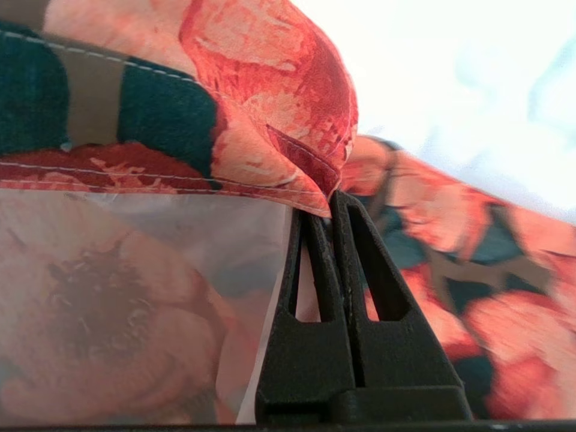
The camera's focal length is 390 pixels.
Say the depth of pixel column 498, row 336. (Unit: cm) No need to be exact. Looks like 18 cm.
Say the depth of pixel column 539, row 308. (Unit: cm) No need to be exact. Looks like 18 cm.
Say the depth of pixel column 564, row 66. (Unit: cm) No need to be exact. Looks like 20 cm.
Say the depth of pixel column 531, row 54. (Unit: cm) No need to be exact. Looks like 21 cm.
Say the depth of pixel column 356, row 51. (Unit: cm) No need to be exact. Looks like 26 cm.
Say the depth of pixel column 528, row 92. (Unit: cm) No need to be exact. Looks like 21 cm.
